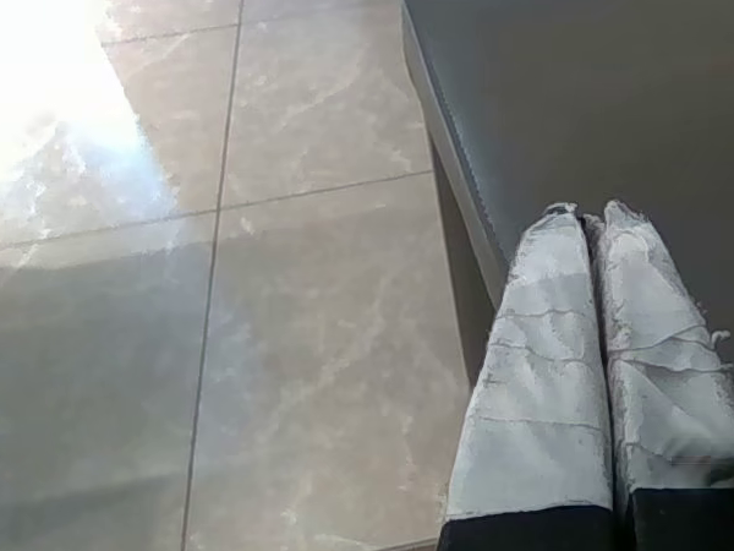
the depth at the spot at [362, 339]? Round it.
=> The spot at [362, 339] sits about 42 in away.
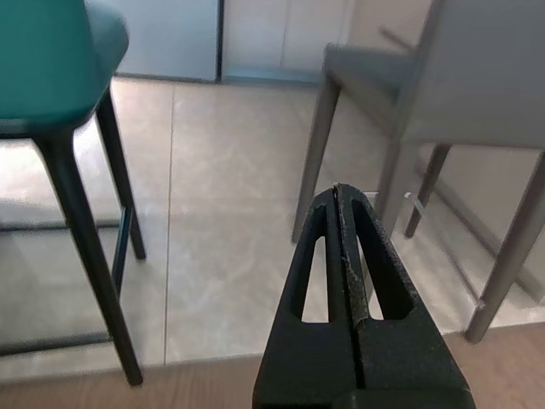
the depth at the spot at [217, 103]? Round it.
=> The spot at [217, 103] sits about 84 in away.
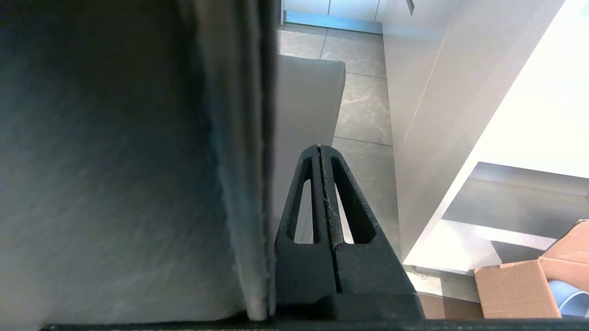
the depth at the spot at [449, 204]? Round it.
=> The spot at [449, 204] sits about 23 in away.
